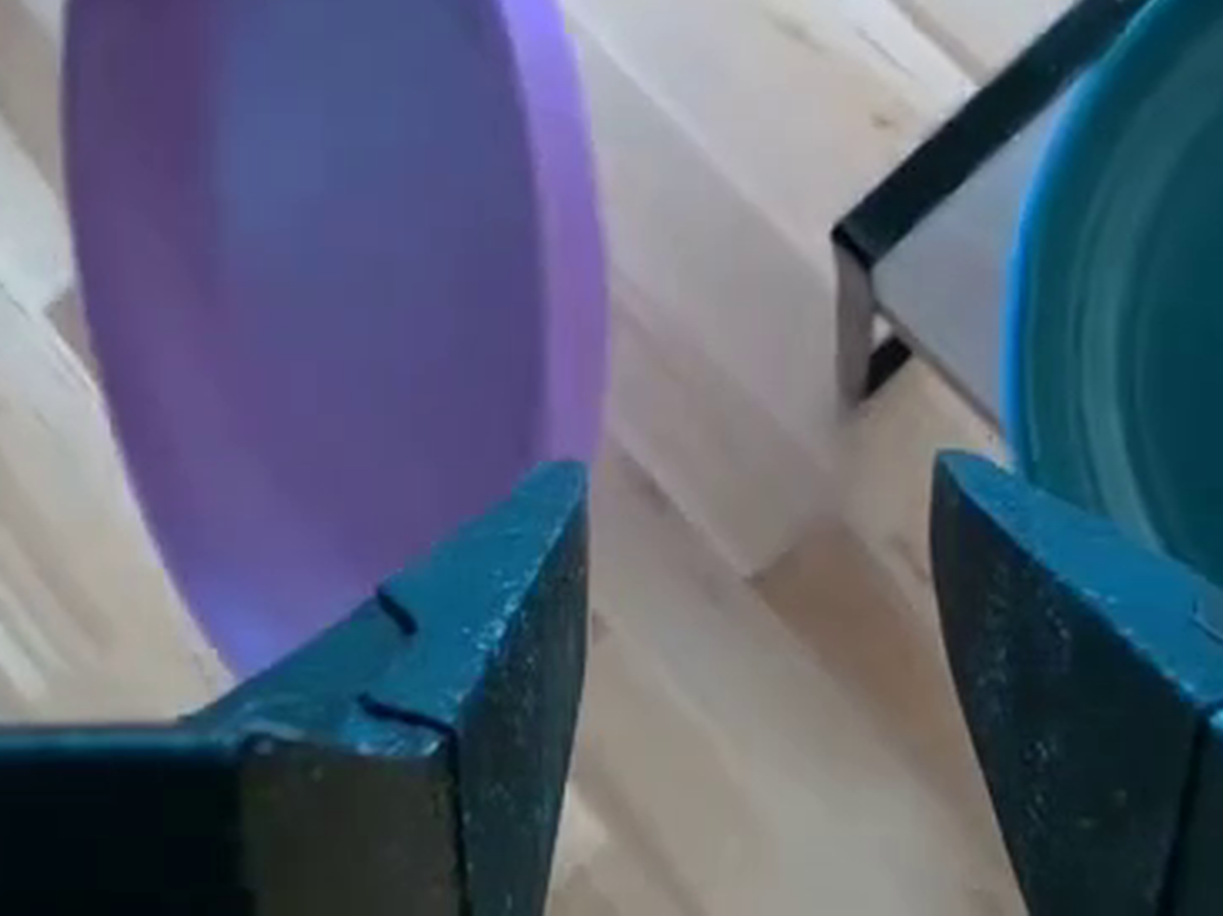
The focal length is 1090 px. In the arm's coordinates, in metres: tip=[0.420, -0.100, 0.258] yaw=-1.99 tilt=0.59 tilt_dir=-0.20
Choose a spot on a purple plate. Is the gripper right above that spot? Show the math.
Purple plate: pixel (329, 158)
Where the gripper would land: (810, 535)
Offset right in the picture ≈ -0.090 m
Offset up in the picture ≈ 0.071 m
Picture right, in the arm's axes = (cos(yaw), sin(yaw)) = (cos(-1.99), sin(-1.99)) = (-0.407, -0.913)
Picture up, in the arm's axes = (-sin(yaw), cos(yaw)) = (0.913, -0.407)
Move = offset right · picture right + offset up · picture up = -0.090 · (-0.407, -0.913) + 0.071 · (0.913, -0.407) = (0.101, 0.053) m
New position = tip + move = (0.420, -0.100) + (0.101, 0.053) = (0.521, -0.047) m
Length of the move = √(0.101² + 0.053²) = 0.114 m
Lined up (within 0.02 m)? 0.114 ≥ 0.02, so no
